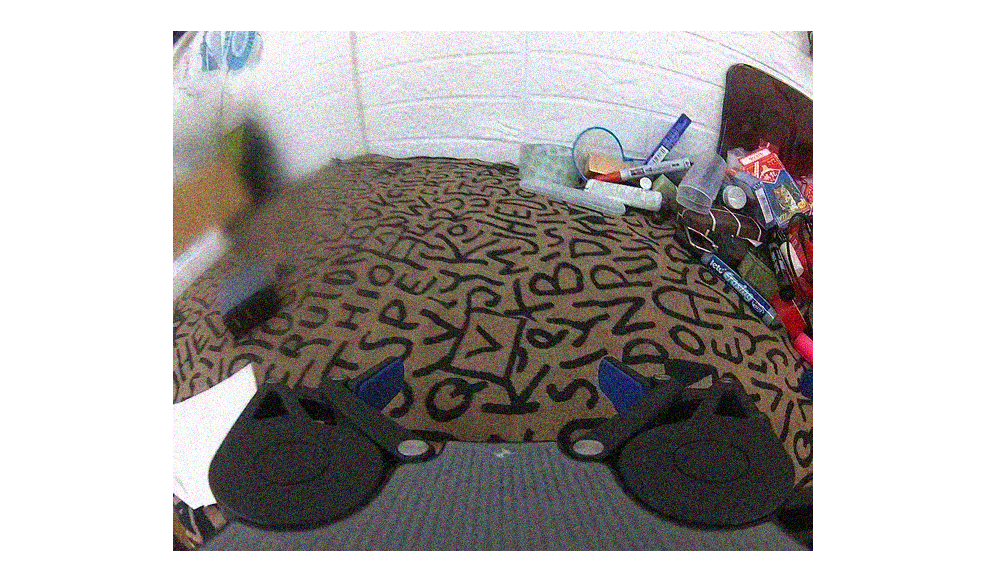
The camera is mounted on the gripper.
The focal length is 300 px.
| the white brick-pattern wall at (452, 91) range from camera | 16.5 in |
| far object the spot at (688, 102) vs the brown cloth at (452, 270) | the spot at (688, 102) |
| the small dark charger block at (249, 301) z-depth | 7.2 in |
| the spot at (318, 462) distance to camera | 1.8 in |
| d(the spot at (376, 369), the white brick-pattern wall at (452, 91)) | 18.8 in |
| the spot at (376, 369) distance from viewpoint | 4.3 in |
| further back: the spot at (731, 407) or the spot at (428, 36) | the spot at (428, 36) |
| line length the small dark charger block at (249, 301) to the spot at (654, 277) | 13.6 in |
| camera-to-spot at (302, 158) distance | 22.6 in |
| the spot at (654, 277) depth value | 9.1 in |
